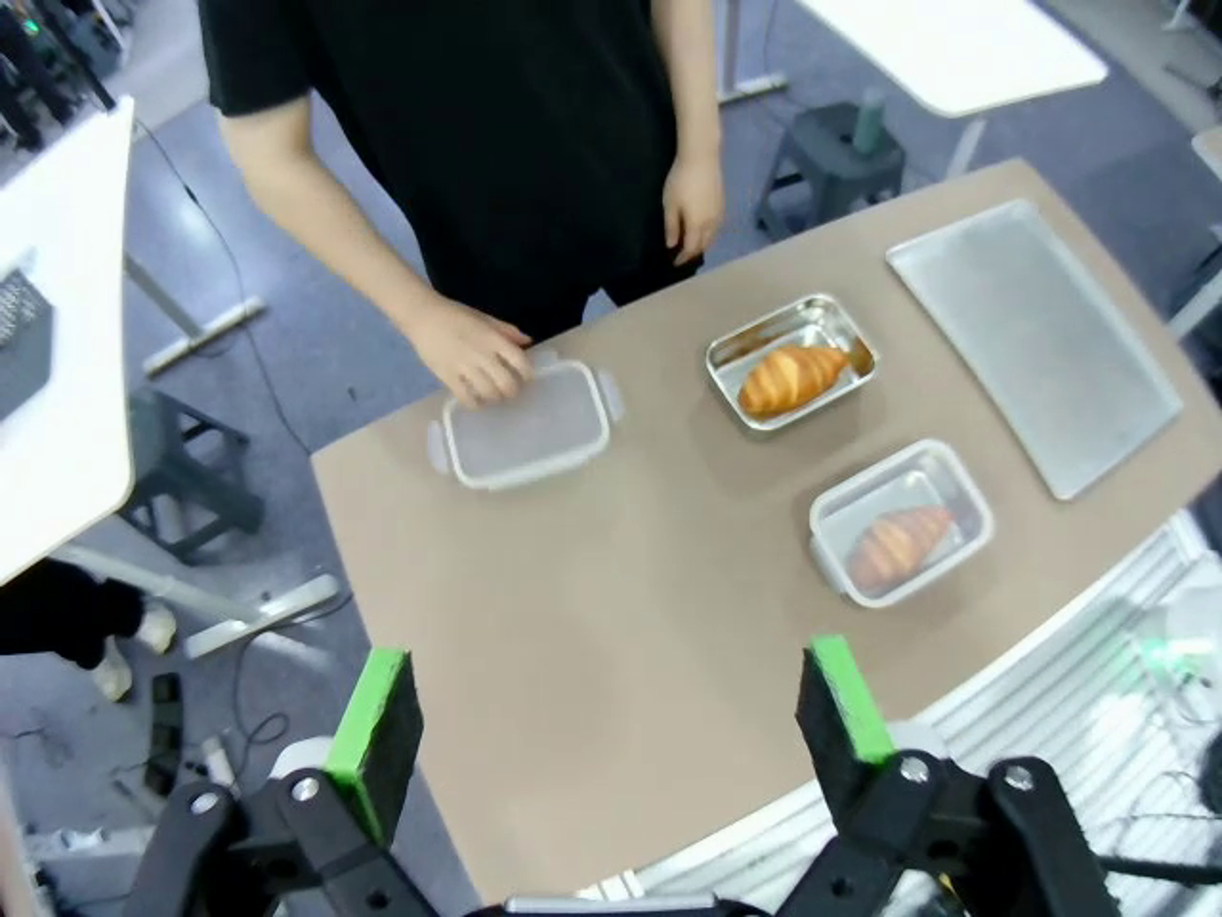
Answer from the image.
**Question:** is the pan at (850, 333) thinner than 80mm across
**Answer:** Nope.

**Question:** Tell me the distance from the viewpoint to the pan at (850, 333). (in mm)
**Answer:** 789mm.

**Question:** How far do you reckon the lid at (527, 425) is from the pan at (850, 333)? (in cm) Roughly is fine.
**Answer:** 40cm.

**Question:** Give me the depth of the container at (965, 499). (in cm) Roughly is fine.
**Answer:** 70cm.

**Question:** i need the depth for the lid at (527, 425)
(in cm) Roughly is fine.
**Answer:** 79cm.

